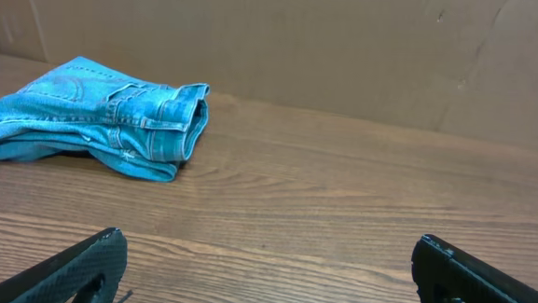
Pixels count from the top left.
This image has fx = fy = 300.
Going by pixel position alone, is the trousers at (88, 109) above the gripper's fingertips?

Yes.

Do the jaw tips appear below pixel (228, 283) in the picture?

No.

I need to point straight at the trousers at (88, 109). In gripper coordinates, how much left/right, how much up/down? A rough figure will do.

21 cm to the left, 5 cm down.

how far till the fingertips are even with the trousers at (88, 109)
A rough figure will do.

Roughly 26 cm.

